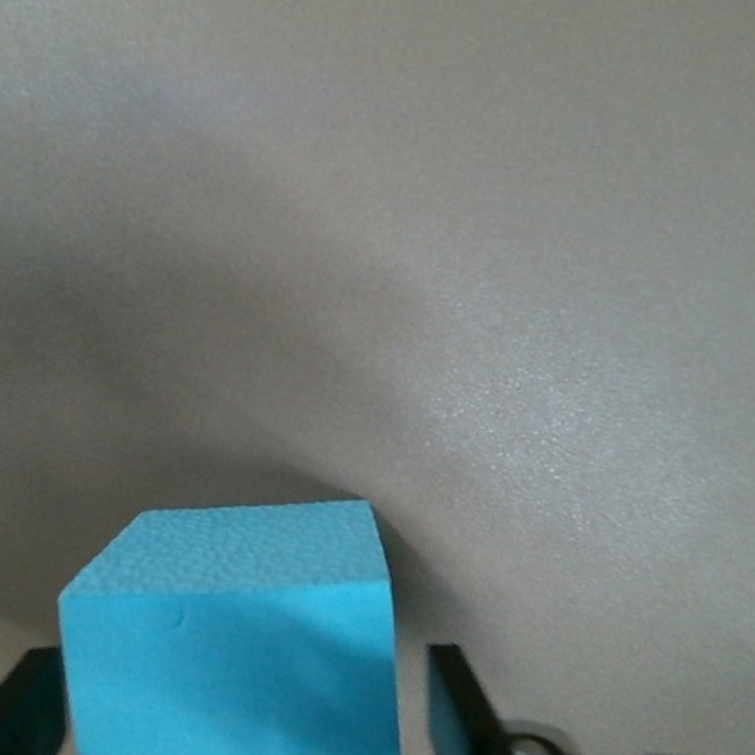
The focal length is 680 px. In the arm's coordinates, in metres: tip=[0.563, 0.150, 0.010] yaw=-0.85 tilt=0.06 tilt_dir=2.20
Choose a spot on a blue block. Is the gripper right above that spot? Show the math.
Blue block: pixel (227, 631)
Spot straight below the gripper: (247, 660)
Offset right in the picture ≈ 0.003 m
Offset up in the picture ≈ 0.028 m
Picture right, in the arm's axes = (cos(yaw), sin(yaw)) = (cos(-0.85), sin(-0.85)) = (0.660, -0.751)
Picture up, in the arm's axes = (-sin(yaw), cos(yaw)) = (0.751, 0.660)
Move = offset right · picture right + offset up · picture up = 0.003 · (0.660, -0.751) + 0.028 · (0.751, 0.660) = (0.023, 0.016) m
Goal = tip + move = (0.563, 0.150) + (0.023, 0.016) = (0.586, 0.166) m
Length of the move = √(0.023² + 0.016²) = 0.028 m
Lined up (within 0.02 m)? 0.028 ≥ 0.02, so no
